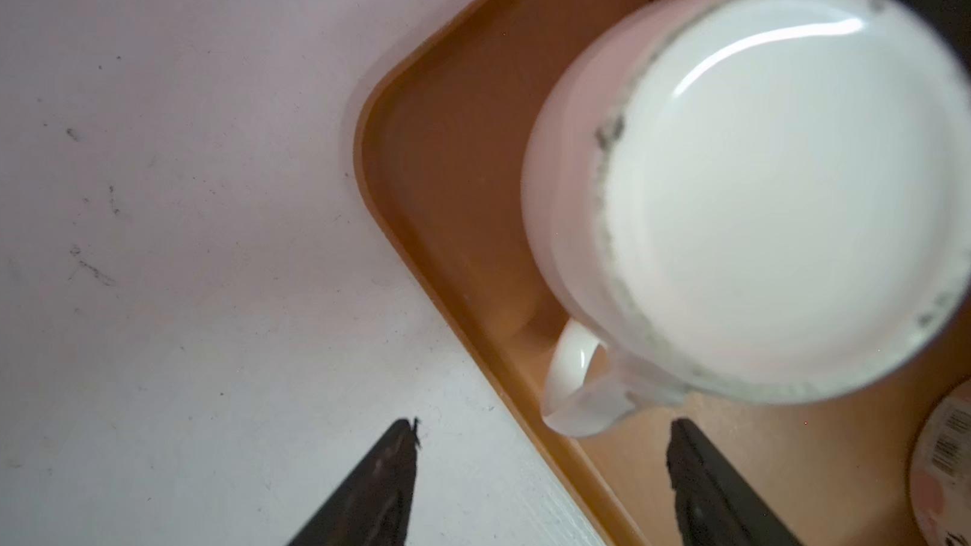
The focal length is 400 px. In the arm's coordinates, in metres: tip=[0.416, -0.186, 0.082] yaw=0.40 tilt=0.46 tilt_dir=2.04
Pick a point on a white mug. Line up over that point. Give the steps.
White mug: at (774, 188)
Where the gripper would land: (544, 353)
Offset right in the image ≈ 0.034 m
Offset up in the image ≈ 0.054 m
Image right, in the arm's axes = (cos(yaw), sin(yaw)) = (cos(0.40), sin(0.40)) = (0.921, 0.389)
Image up, in the arm's axes = (-sin(yaw), cos(yaw)) = (-0.389, 0.921)
Move = offset right × image right + offset up × image up = 0.034 × (0.921, 0.389) + 0.054 × (-0.389, 0.921) = (0.010, 0.063) m
New position = tip + move = (0.416, -0.186) + (0.010, 0.063) = (0.426, -0.123) m
Distance to move = √(0.010² + 0.063²) = 0.064 m
Lined up to begin with (within 0.02 m)? 0.064 ≥ 0.02, so no
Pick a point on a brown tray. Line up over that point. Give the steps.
Brown tray: at (448, 144)
Where the gripper would land: (544, 353)
Offset right in the image ≈ -0.036 m
Offset up in the image ≈ 0.077 m
Image right, in the arm's axes = (cos(yaw), sin(yaw)) = (cos(0.40), sin(0.40)) = (0.921, 0.389)
Image up, in the arm's axes = (-sin(yaw), cos(yaw)) = (-0.389, 0.921)
Move = offset right × image right + offset up × image up = -0.036 × (0.921, 0.389) + 0.077 × (-0.389, 0.921) = (-0.063, 0.057) m
New position = tip + move = (0.416, -0.186) + (-0.063, 0.057) = (0.353, -0.129) m
Distance to move = √((-0.063)² + 0.057²) = 0.085 m
Lined up to begin with (within 0.02 m)? 0.085 ≥ 0.02, so no
